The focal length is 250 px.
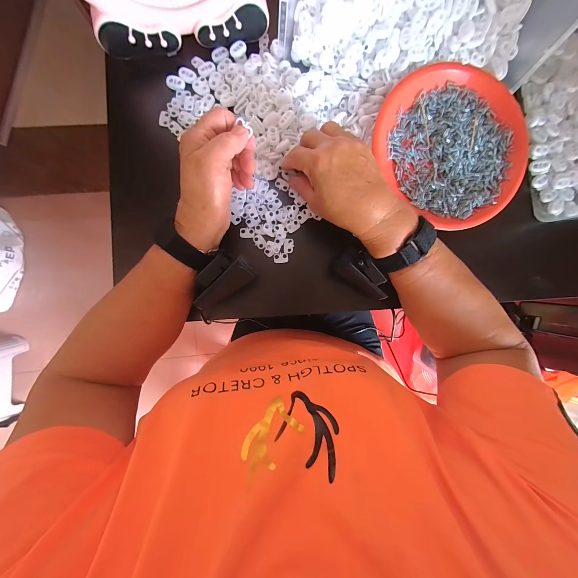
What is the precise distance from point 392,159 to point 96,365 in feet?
1.35

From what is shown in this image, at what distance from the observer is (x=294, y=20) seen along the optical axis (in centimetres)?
30.2

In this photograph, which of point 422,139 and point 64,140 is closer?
point 422,139

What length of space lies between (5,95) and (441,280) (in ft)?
5.49

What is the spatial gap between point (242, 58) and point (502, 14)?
1.017ft

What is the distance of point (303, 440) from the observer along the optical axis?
188mm

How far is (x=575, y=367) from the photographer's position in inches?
21.06

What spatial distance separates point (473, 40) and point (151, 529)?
543mm

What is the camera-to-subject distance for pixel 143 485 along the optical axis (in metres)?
0.16

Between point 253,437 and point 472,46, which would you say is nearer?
point 253,437

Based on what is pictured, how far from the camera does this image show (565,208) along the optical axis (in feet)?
1.12

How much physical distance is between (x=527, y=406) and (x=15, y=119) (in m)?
1.79

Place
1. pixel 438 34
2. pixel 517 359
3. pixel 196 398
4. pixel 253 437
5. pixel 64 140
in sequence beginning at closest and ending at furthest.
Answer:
1. pixel 253 437
2. pixel 196 398
3. pixel 517 359
4. pixel 438 34
5. pixel 64 140

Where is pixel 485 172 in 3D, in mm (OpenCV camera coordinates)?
(252, -149, 324)

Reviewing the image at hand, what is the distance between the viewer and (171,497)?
0.514ft

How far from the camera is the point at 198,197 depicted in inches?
8.94

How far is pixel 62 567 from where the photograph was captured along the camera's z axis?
0.13 m

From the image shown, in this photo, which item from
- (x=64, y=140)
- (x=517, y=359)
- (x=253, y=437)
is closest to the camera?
(x=253, y=437)

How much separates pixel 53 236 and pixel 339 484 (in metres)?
1.53

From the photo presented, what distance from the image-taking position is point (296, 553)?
5.43 inches

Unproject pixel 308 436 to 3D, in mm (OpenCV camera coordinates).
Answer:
(14, 112, 190)

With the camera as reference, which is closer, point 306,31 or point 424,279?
point 424,279

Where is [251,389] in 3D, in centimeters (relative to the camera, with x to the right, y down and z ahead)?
(-3.5, 9.4, 23.6)
